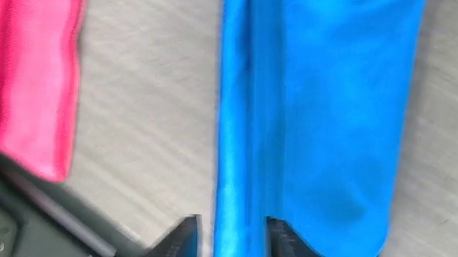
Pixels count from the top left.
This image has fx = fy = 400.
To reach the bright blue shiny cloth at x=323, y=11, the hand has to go right.
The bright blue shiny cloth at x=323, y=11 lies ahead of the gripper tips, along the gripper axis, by 8.5 cm.
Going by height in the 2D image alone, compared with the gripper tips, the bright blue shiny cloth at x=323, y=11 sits higher.
